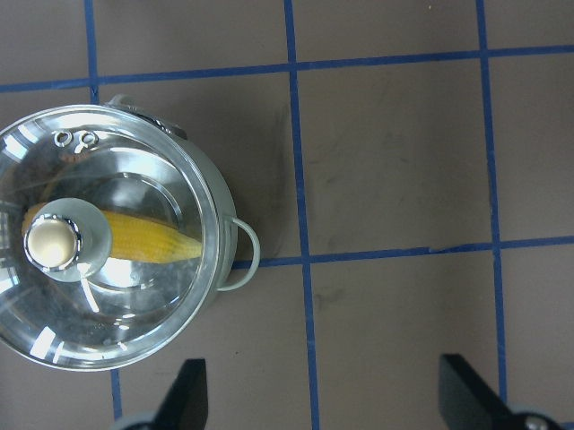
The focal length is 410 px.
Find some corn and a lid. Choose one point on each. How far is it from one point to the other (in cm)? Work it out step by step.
Corn: pixel (148, 236), depth ≈ 38.8 cm
Lid: pixel (134, 169), depth ≈ 39.5 cm
Gap in the image plane ≈ 6.6 cm
Depth gap = 39.5 - 38.8 = 0.7 cm
Straight-line distance = √(gap in the image plane² + depth gap²) = √(6.6² + 0.7²) = 6.6 cm
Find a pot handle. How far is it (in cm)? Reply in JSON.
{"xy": [242, 256], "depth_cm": 50.0}
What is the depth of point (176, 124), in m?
0.497
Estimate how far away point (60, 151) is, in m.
0.381
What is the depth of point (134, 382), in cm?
50.7
